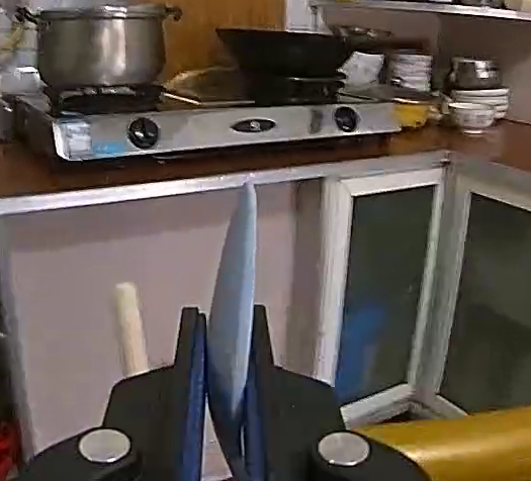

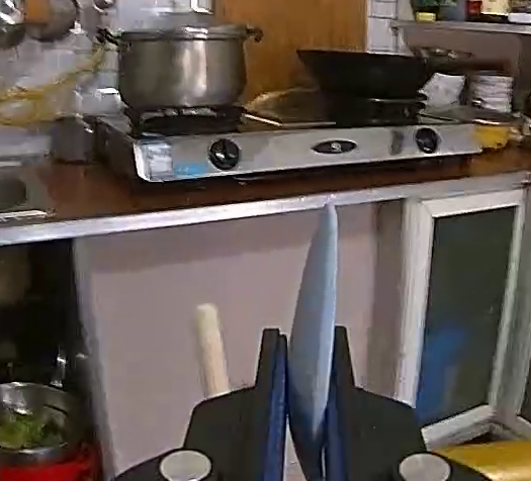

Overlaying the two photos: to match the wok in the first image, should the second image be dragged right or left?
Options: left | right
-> left
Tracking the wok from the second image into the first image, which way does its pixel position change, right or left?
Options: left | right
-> left
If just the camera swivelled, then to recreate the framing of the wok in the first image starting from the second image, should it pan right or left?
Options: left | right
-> right
